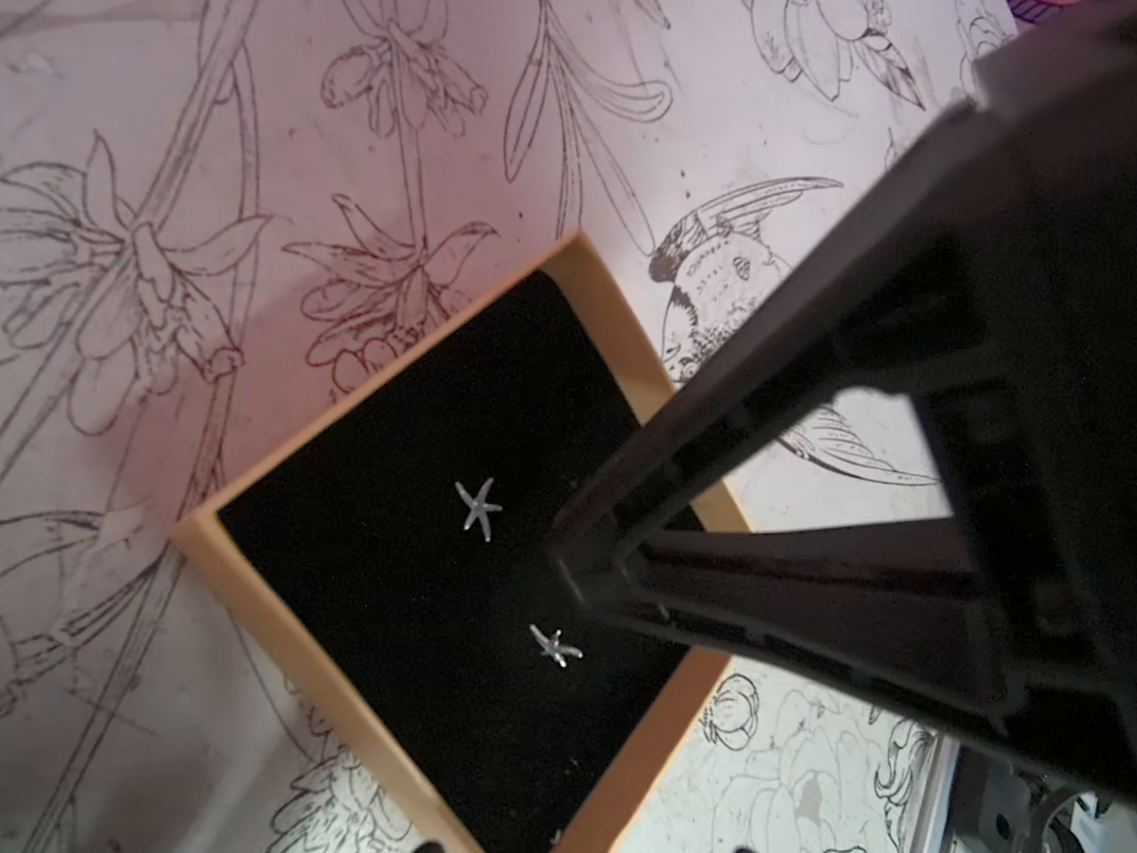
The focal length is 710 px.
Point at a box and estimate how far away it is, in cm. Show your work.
Position in the image: (514, 741)
Edges: (371, 380), (673, 754)
Span in the image = sqrt((673 - 371)**2 + (754 - 380)**2) = 481 px
Real span ~ 9.3 cm
Depth = focal length * real span / span in the image = 710 * 9.3 / 481 = 13.7 cm
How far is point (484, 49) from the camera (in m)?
0.17
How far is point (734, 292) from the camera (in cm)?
21.8
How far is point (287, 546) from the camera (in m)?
0.12
